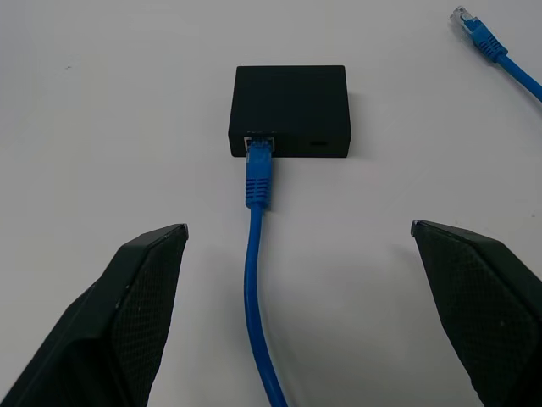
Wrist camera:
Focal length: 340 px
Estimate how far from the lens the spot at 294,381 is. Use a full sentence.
In camera coordinates, the spot at 294,381 has a depth of 109 mm.
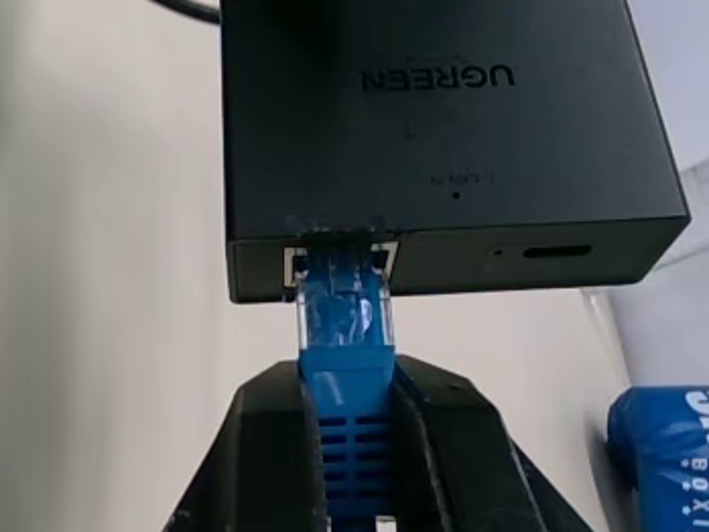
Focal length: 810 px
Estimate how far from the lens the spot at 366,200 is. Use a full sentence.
In camera coordinates, the spot at 366,200 has a depth of 110 mm.
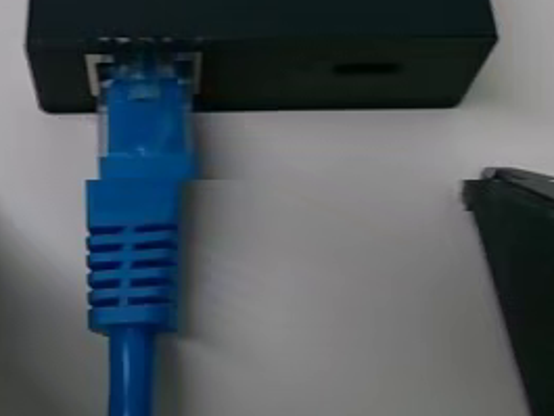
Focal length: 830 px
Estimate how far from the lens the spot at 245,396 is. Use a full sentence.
In camera coordinates, the spot at 245,396 has a depth of 97 mm.
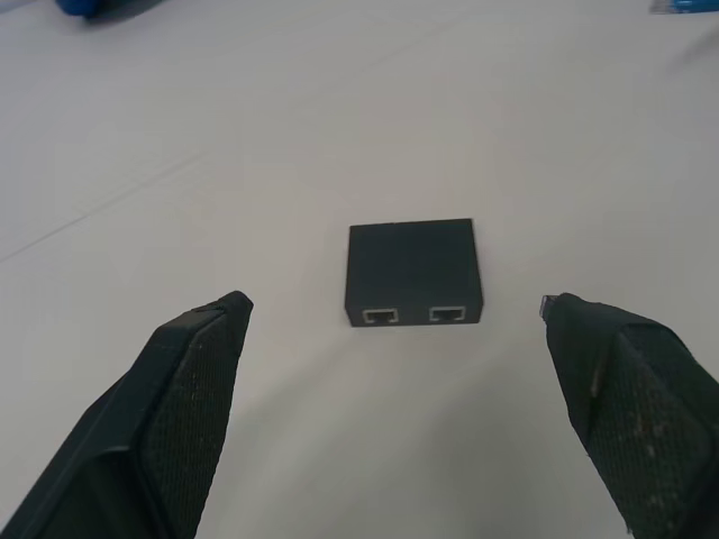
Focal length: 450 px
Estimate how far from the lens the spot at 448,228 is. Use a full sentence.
In camera coordinates, the spot at 448,228 has a depth of 183 mm.
